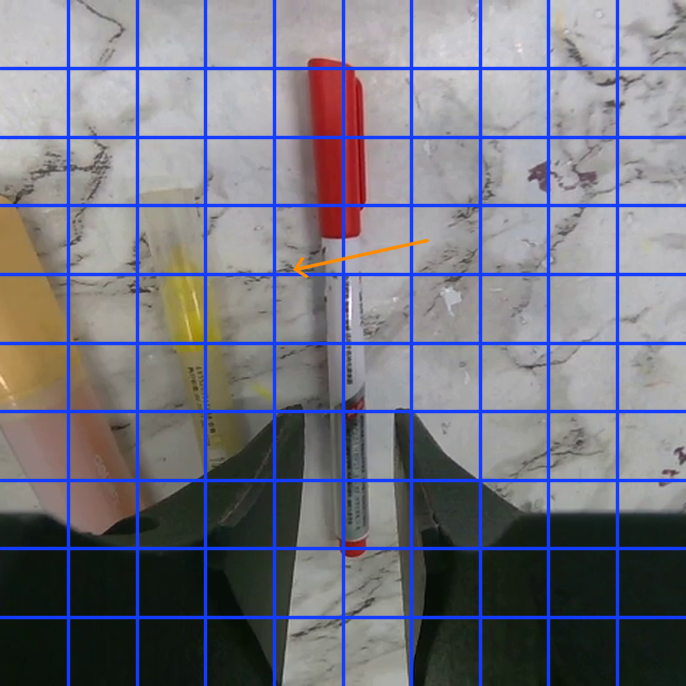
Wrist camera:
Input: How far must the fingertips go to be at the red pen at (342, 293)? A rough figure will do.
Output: 34 millimetres
